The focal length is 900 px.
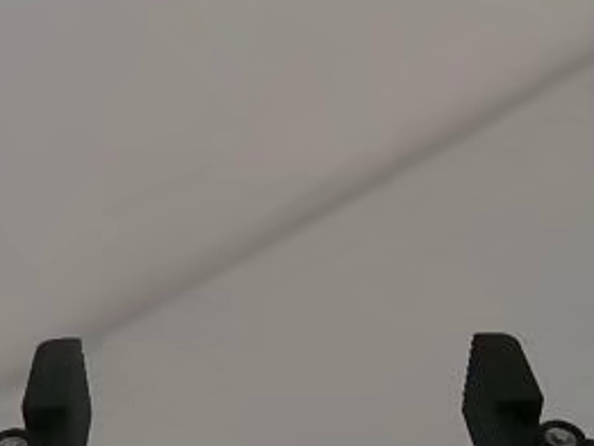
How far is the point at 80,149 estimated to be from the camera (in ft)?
1.052

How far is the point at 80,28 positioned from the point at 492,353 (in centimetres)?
19.9

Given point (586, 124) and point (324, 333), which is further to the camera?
point (586, 124)

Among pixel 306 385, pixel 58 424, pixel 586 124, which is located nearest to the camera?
pixel 58 424

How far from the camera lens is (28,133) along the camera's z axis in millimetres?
304

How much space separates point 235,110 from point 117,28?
0.067 meters

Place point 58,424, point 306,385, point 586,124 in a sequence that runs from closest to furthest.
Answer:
point 58,424 → point 306,385 → point 586,124

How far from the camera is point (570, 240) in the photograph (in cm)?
35.1

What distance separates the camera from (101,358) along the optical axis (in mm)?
317

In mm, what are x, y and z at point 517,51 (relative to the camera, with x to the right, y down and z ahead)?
(114, -89, 477)

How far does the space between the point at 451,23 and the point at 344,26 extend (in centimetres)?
7.2

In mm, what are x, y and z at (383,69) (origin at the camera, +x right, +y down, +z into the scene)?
(39, -70, 415)

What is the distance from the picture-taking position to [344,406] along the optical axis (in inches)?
11.35

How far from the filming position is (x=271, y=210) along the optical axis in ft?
1.285

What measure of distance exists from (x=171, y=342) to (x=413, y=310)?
0.088 m

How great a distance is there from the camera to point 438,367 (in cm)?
29.9

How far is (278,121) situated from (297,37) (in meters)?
0.035

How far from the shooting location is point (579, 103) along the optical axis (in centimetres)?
44.6

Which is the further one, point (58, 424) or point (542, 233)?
point (542, 233)

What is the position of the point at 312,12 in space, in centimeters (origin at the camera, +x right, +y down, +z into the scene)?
(0.6, -8.7, 37.6)

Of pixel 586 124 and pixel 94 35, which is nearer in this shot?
pixel 94 35

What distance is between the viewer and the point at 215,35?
13.59 inches

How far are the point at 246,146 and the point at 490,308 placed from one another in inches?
4.76
